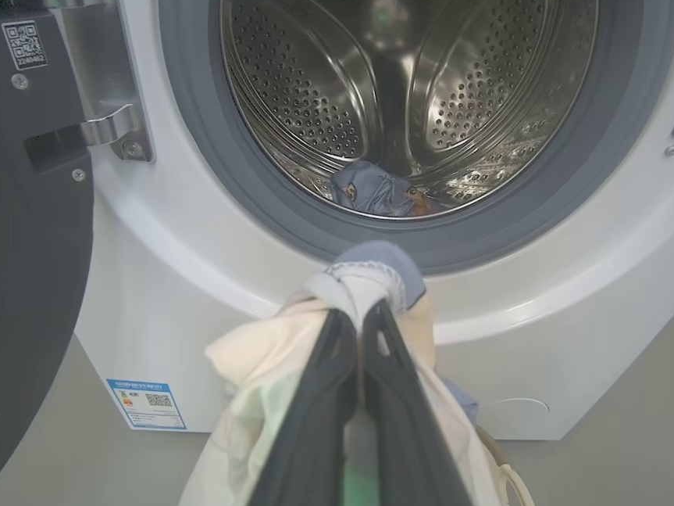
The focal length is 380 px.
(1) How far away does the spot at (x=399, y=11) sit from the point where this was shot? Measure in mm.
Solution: roughly 480 mm
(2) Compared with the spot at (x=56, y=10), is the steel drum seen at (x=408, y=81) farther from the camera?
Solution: yes
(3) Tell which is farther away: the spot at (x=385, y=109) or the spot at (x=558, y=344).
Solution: the spot at (x=385, y=109)
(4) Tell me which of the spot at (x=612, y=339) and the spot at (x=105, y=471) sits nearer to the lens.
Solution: the spot at (x=612, y=339)
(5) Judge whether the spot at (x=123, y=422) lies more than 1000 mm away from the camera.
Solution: no
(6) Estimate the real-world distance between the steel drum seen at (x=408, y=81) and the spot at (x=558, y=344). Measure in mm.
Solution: roughly 387 mm
